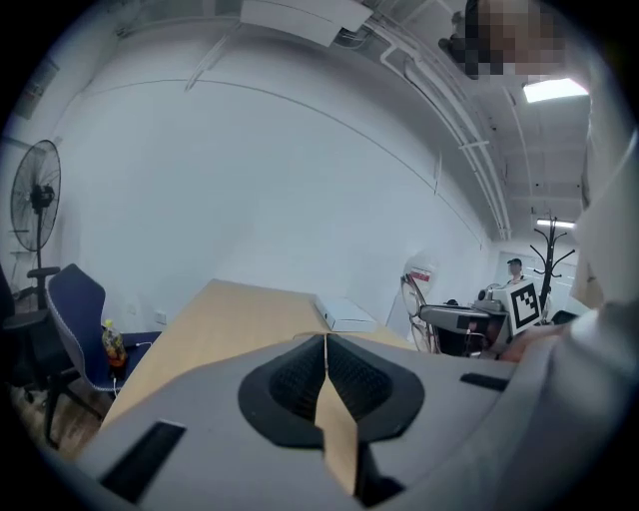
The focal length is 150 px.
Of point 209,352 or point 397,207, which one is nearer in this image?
point 209,352

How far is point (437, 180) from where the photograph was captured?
150.1 cm

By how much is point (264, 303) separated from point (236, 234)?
0.46 metres

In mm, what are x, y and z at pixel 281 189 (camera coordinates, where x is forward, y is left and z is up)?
(909, 260, 425)

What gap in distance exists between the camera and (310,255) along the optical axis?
1.05m

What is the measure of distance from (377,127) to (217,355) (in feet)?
6.08

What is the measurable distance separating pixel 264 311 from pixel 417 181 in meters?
1.82

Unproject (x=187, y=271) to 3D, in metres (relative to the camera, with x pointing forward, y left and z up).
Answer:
(0.758, 0.840, -0.108)

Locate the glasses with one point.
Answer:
(411,290)

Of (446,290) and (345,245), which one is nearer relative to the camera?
(345,245)

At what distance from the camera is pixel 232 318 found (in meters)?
0.53

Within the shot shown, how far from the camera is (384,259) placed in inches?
51.62

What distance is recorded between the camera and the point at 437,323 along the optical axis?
0.18 metres

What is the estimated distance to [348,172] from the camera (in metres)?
1.06

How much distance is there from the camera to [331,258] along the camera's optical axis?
1111 mm

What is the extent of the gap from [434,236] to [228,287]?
2135mm

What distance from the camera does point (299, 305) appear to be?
2.730 ft

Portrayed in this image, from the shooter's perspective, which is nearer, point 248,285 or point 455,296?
point 248,285
